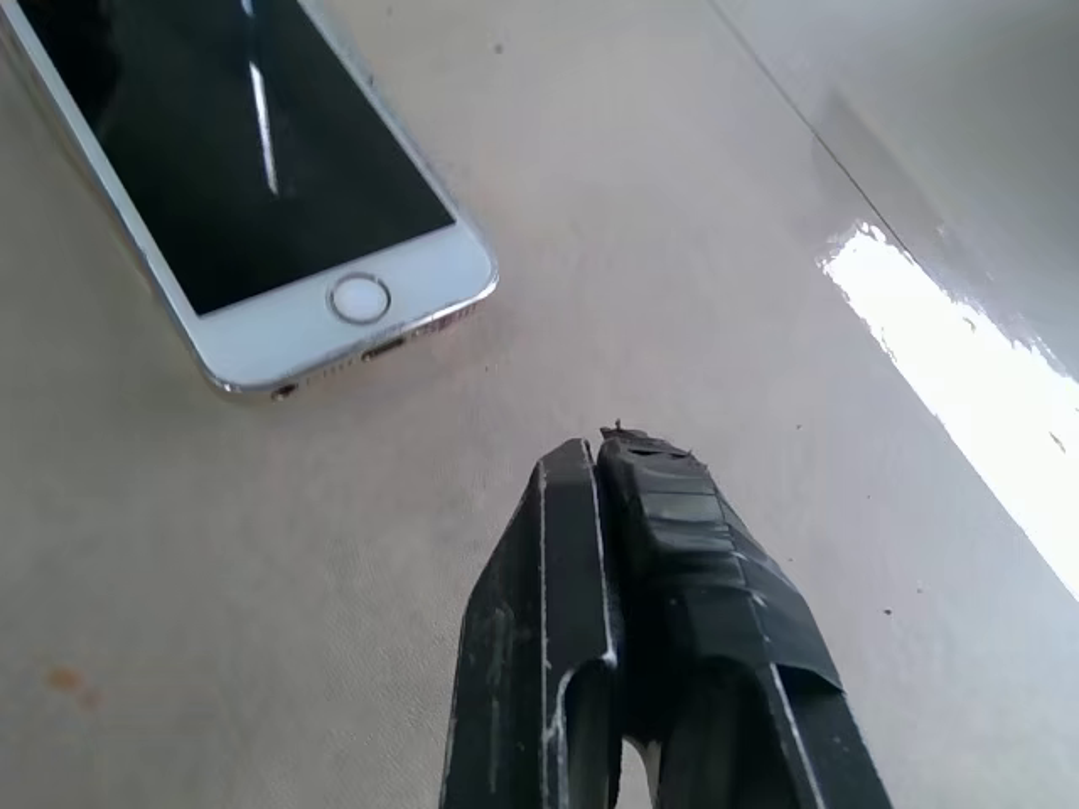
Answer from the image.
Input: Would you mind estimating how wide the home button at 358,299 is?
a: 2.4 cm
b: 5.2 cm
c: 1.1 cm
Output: c
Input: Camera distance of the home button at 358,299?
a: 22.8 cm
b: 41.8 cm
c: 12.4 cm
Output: c
